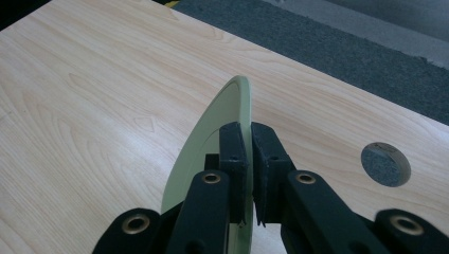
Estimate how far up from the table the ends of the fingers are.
13.2 cm.
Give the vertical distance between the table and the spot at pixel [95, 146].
0.0 cm.
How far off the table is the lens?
23.4 cm.
